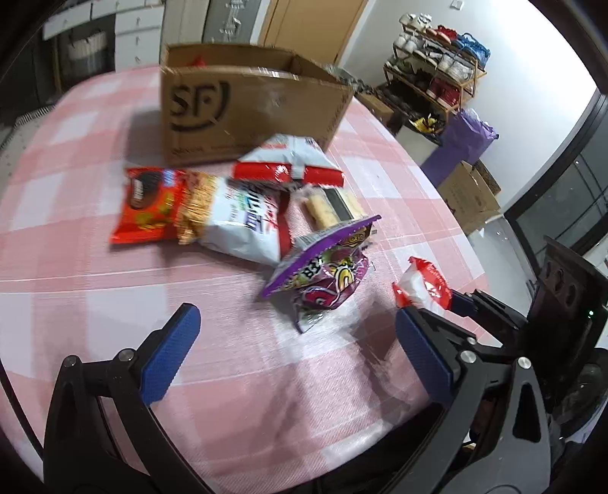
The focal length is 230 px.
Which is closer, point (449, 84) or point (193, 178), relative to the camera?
point (193, 178)

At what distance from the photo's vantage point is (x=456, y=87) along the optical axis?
115.6 cm

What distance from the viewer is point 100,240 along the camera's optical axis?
180mm

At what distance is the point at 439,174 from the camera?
1.466 meters

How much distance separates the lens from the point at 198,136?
228 mm

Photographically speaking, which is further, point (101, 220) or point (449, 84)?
point (449, 84)

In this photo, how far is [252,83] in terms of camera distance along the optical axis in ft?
0.658

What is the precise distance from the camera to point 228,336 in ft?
0.596

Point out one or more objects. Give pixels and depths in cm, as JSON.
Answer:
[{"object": "shoe rack", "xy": [437, 76], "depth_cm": 123.6}, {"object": "purple snack bag", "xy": [326, 274], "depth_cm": 18.3}, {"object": "yellow biscuit pack", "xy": [326, 204], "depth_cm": 27.1}, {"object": "white noodle-snack bag", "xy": [236, 220], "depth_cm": 19.0}, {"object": "open cardboard box", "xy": [246, 110], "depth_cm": 22.7}, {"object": "white-and-red bag", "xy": [289, 163], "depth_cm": 21.6}]

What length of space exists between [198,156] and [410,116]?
184.1 centimetres

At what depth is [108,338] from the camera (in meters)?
0.140

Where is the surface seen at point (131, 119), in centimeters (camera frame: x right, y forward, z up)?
(-28.1, 28.4, 20.6)

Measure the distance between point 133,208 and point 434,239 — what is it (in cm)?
42.4

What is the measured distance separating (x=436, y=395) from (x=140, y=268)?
9.29 inches

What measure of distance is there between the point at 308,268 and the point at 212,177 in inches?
4.88

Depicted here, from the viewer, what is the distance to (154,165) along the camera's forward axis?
0.251 metres

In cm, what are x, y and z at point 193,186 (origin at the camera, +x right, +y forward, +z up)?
(-9.4, 19.6, 5.0)
